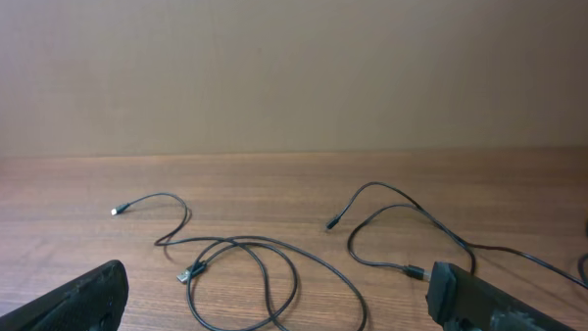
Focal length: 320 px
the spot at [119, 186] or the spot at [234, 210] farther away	spot at [119, 186]
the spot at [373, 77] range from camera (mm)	549
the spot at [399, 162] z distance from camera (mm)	565
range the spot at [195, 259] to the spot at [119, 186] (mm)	275
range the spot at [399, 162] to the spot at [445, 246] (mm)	218
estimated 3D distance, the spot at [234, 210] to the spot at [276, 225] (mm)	77
